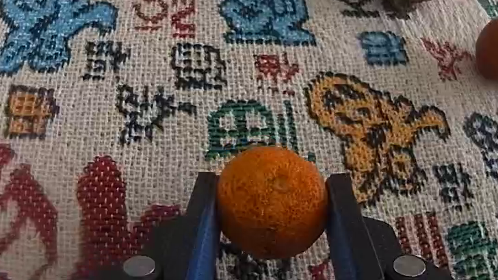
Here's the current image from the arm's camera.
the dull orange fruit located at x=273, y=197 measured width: 2.8 centimetres
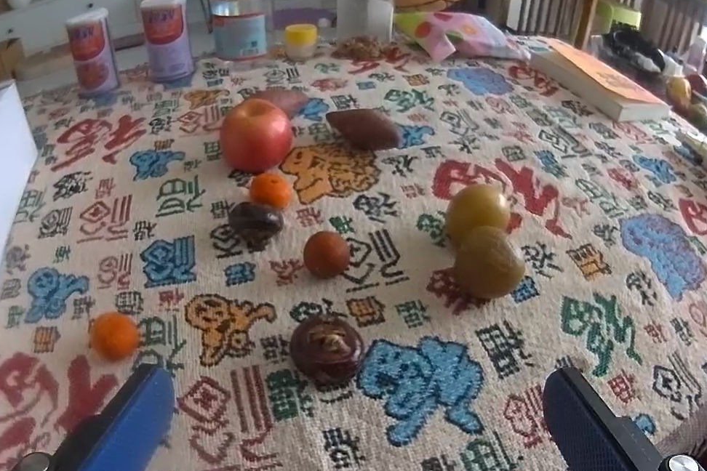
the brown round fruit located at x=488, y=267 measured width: 4.5 centimetres
